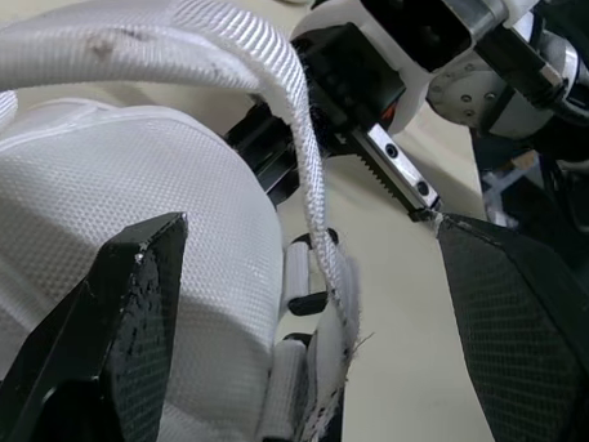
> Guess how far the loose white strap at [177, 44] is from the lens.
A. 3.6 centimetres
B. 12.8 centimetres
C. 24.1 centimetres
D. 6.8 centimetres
D.
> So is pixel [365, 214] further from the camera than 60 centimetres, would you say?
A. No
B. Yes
A.
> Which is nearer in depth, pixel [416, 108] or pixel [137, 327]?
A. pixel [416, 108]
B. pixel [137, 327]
B.
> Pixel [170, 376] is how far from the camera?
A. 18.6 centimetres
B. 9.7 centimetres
B.
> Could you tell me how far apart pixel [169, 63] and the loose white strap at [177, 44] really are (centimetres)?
0.3 centimetres.
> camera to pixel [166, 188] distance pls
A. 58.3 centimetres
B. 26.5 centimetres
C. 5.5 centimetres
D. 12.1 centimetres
D.
